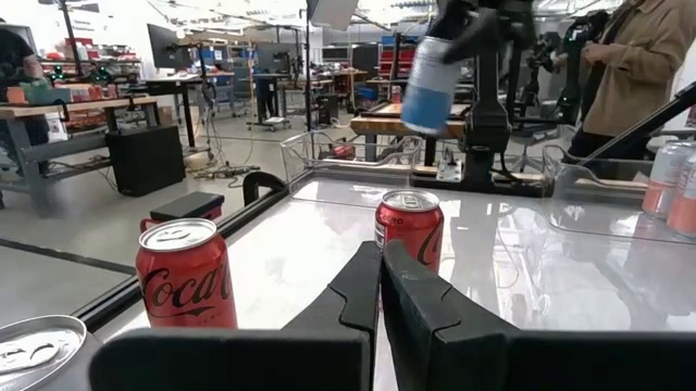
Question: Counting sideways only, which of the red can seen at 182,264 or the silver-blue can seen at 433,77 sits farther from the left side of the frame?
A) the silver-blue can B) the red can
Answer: A

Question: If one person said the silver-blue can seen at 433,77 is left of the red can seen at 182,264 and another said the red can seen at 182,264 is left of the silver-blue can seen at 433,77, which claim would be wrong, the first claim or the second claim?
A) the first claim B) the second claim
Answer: A

